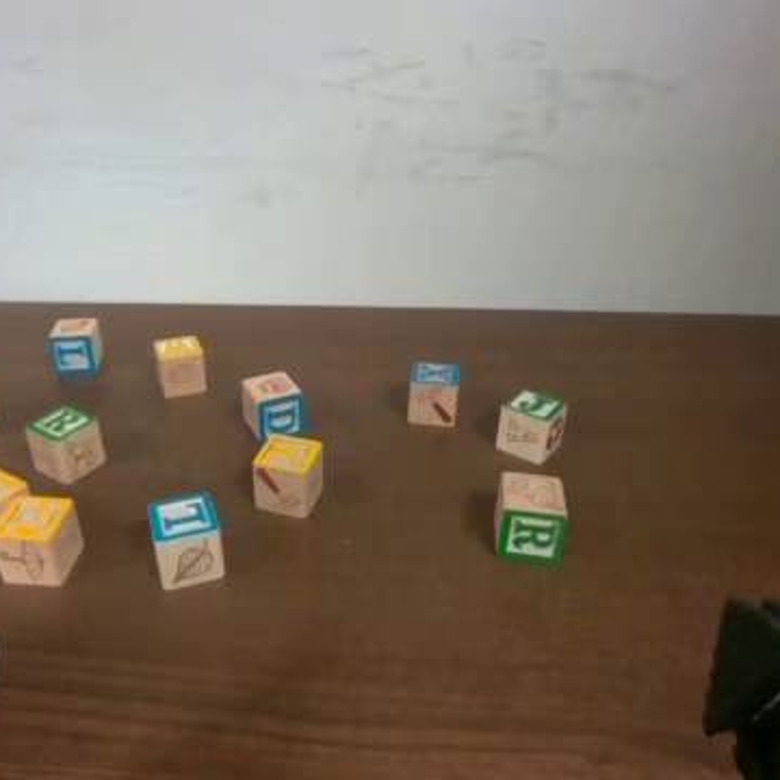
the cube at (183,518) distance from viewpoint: 33.1 centimetres
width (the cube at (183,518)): 3.0 centimetres
